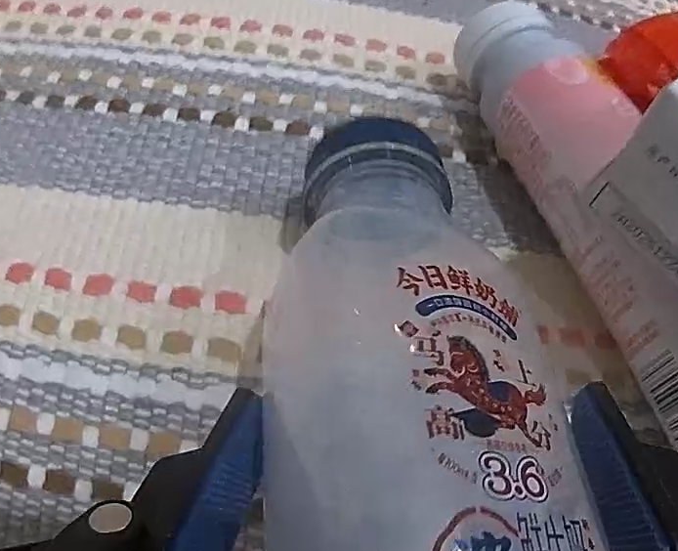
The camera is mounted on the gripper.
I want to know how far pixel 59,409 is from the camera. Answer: 14.0 cm
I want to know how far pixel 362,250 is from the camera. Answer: 12.3 cm
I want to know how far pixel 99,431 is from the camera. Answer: 13.9 cm
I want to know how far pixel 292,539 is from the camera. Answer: 9.3 cm
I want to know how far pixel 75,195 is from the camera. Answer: 17.2 cm
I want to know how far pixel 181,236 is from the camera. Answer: 17.1 cm
